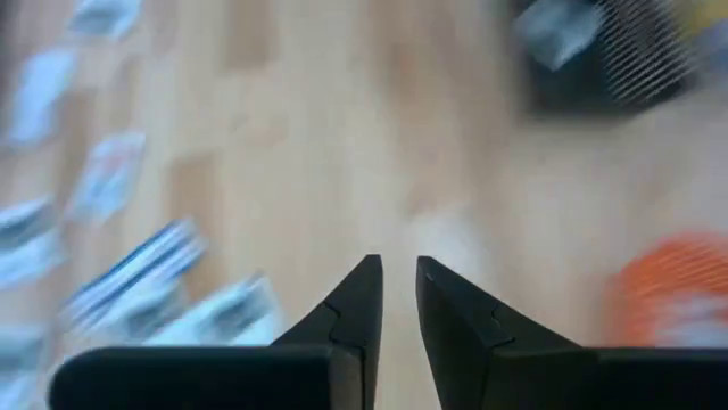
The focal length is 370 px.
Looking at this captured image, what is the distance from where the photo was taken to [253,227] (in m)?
0.27

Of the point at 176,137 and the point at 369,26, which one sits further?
the point at 369,26

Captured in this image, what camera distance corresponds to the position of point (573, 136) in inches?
11.49

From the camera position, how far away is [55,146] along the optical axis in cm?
28.6

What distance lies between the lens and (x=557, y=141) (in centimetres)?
29.0

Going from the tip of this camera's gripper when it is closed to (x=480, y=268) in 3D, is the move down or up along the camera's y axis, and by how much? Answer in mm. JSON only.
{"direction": "down", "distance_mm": 25}

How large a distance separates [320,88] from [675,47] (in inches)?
10.89

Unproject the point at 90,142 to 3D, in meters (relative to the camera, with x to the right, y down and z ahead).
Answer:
(-0.215, -0.050, 0.287)

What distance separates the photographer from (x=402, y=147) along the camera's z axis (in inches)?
11.32

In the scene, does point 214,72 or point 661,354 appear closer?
point 661,354

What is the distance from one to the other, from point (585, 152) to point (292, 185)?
22.8cm

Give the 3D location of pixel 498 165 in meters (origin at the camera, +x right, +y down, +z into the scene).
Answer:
(0.103, -0.031, 0.283)

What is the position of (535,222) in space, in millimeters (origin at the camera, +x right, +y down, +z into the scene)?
(125, 12, 269)

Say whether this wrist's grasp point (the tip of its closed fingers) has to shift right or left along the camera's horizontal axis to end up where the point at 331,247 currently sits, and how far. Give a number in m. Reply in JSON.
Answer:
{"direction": "left", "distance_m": 0.034}

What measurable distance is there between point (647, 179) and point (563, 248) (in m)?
0.09

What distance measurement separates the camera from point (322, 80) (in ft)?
1.01

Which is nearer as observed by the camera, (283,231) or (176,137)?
(283,231)

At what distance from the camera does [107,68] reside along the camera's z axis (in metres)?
0.31

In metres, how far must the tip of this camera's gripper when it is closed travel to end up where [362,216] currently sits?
0.16

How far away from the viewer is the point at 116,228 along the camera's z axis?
26.5 cm

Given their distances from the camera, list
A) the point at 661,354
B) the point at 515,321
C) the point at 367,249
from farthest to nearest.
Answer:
the point at 367,249 → the point at 515,321 → the point at 661,354

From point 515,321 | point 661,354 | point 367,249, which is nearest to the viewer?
point 661,354

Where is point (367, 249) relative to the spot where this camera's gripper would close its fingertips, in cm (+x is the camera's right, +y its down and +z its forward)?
(-0.8, 1.2, 15.3)

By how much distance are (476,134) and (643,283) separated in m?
0.15

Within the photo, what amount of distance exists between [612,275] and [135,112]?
15.03 inches

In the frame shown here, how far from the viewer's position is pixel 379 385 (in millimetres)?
234

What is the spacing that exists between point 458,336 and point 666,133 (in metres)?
0.33
